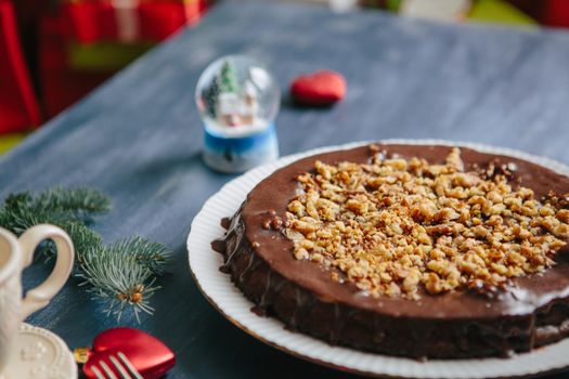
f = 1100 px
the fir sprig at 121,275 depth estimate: 71 cm
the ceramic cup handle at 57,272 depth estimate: 63 cm
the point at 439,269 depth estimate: 66 cm
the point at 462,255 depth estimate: 68 cm
